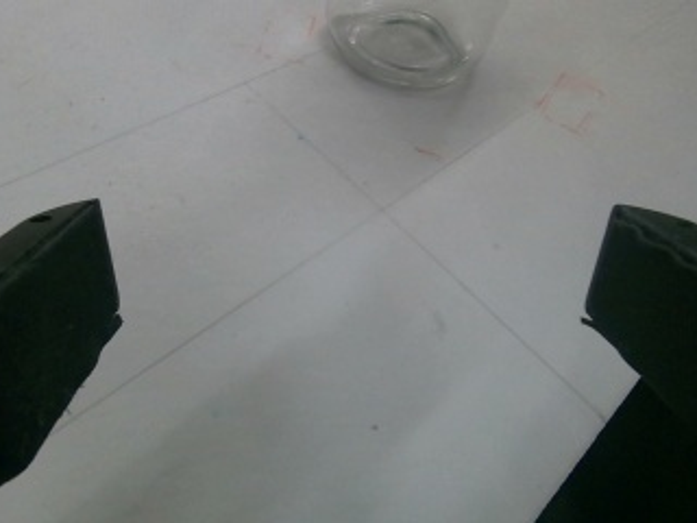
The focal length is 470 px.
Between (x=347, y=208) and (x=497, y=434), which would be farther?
(x=347, y=208)

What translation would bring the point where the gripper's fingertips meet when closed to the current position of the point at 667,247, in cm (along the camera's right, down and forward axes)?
(4.7, 0.3, -3.7)

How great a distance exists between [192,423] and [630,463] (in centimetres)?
13.5

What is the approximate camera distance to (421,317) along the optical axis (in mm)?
167

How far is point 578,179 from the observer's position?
0.221 m

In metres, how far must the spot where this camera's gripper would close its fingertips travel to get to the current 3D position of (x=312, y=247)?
0.068

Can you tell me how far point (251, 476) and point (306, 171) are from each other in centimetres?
11.7

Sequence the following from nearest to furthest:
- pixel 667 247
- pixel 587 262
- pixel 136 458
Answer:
1. pixel 667 247
2. pixel 136 458
3. pixel 587 262

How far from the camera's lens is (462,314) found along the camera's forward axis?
6.75 inches

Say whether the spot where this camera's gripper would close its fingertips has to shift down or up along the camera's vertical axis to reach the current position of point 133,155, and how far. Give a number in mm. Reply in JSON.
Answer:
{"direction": "up", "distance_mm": 37}

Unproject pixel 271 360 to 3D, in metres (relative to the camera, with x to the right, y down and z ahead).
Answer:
(-0.025, 0.031, 0.148)

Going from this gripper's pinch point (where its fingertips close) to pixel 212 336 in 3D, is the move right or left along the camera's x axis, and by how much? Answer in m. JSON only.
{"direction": "left", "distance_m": 0.042}

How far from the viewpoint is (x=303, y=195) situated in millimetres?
188

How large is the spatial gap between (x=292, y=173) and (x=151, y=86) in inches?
3.09

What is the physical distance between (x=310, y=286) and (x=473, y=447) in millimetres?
73

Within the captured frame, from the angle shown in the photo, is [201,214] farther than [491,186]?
No

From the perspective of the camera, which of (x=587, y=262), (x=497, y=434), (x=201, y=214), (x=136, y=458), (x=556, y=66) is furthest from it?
(x=556, y=66)

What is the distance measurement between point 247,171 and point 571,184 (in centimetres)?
14.5

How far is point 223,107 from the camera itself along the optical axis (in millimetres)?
206

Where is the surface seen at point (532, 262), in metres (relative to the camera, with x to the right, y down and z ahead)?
(0.072, 0.000, 0.190)

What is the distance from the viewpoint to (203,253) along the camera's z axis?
0.540 ft

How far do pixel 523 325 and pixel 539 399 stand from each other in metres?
0.027

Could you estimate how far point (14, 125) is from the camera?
18.0 cm

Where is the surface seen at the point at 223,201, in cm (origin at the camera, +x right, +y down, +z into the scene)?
(-4.8, -2.3, 17.9)

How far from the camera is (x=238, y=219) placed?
0.575 ft

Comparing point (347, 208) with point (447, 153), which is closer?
point (347, 208)

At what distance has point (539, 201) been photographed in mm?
209
